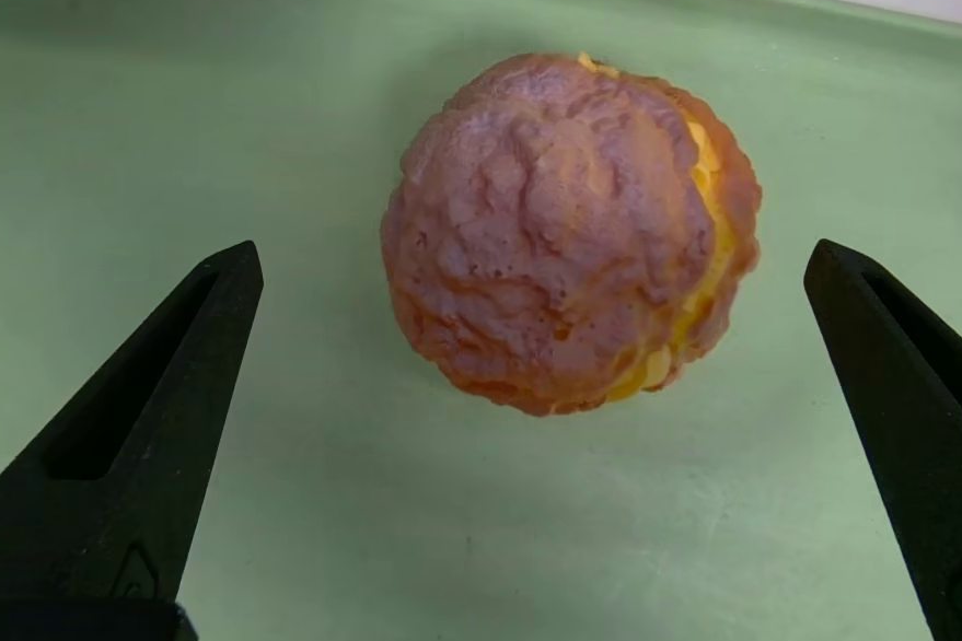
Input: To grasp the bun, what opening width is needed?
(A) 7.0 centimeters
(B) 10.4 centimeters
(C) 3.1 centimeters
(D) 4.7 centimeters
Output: A
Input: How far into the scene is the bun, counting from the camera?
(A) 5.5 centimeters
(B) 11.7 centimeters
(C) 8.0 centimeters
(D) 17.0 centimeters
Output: B
